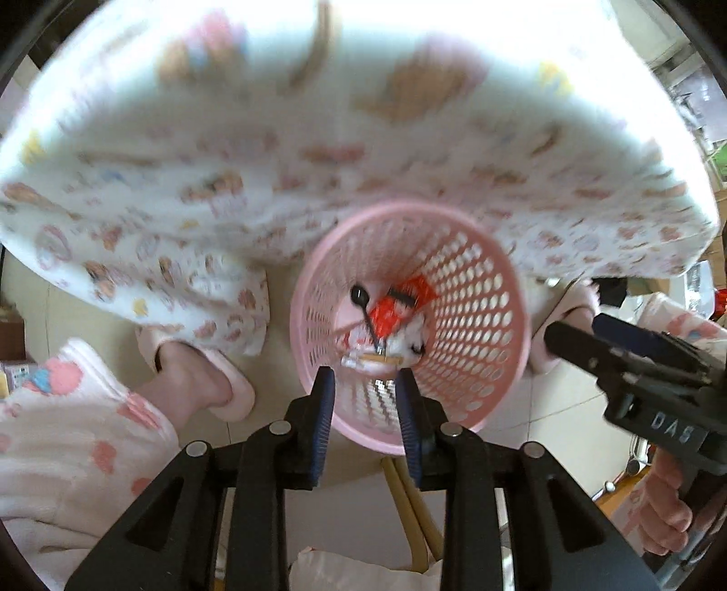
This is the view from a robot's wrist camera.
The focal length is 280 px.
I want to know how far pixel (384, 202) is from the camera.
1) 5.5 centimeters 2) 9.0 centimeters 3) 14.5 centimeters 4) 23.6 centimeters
4) 23.6 centimeters
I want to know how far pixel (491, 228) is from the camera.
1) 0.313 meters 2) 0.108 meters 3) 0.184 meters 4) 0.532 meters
1) 0.313 meters
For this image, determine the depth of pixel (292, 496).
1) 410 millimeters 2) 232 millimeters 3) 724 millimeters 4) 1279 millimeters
1) 410 millimeters
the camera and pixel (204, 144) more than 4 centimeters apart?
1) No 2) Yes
2) Yes
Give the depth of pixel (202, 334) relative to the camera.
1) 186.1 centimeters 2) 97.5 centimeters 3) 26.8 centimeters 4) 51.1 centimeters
3) 26.8 centimeters
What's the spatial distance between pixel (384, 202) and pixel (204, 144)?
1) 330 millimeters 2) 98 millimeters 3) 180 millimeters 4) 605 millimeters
3) 180 millimeters
